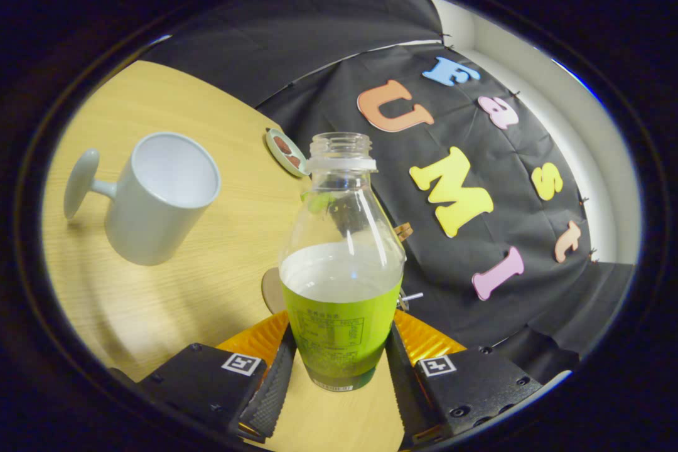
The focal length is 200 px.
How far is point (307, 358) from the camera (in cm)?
10.4
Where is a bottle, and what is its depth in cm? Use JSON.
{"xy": [342, 255], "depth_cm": 8.5}
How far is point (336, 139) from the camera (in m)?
0.088
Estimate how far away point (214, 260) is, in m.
0.195
